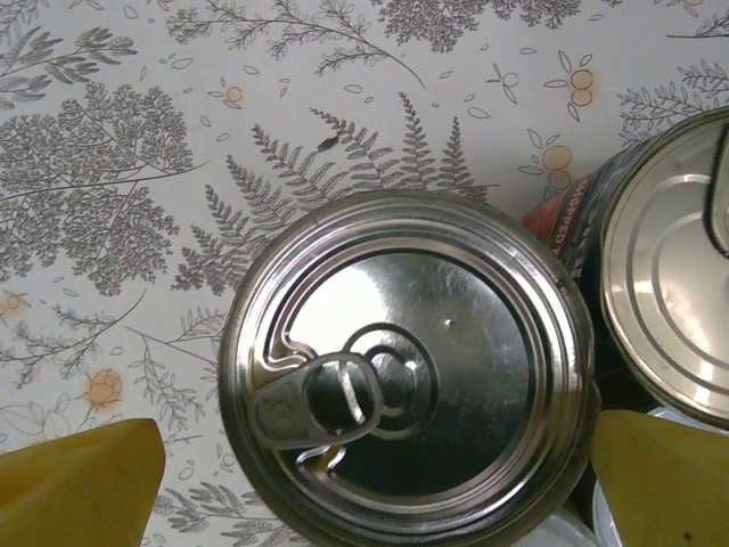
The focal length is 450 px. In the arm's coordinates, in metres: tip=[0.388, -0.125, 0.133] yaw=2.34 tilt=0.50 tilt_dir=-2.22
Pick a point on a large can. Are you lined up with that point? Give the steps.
Large can: pixel (411, 399)
Where the gripper would land: (378, 431)
Offset right in the image: about 0.008 m
Offset up in the image: about 0.006 m
Image right, in the arm's axes = (cos(yaw), sin(yaw)) = (cos(2.34), sin(2.34)) = (-0.696, 0.718)
Image up, in the arm's axes = (-sin(yaw), cos(yaw)) = (-0.718, -0.696)
Move = offset right * image right + offset up * image up = 0.008 * (-0.696, 0.718) + 0.006 * (-0.718, -0.696) = (-0.010, 0.002) m
Target = tip + move = (0.388, -0.125) + (-0.010, 0.002) = (0.378, -0.123) m
Distance to move = sqrt((-0.010)^2 + 0.002^2) = 0.010 m
Lined up (within 0.02 m)? 0.010 < 0.02, so yes
